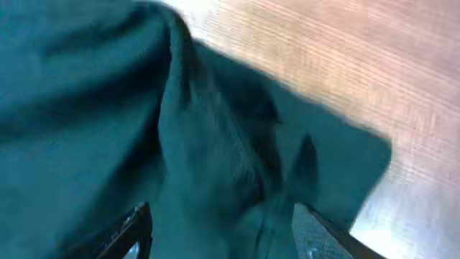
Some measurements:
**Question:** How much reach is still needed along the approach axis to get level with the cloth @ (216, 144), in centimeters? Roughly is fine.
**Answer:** Estimated 6 centimeters.

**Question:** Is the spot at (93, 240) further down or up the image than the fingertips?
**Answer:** The spot at (93, 240) is further down in the image.

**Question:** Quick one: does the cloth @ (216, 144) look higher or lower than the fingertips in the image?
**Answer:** The cloth @ (216, 144) is higher in the image.

